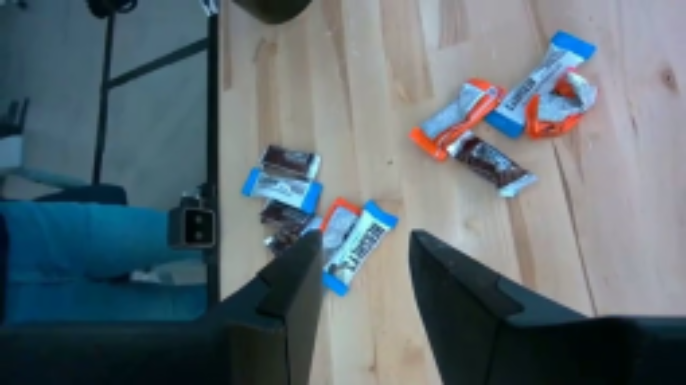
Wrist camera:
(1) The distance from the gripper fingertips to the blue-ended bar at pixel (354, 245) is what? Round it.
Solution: Roughly 22 cm.
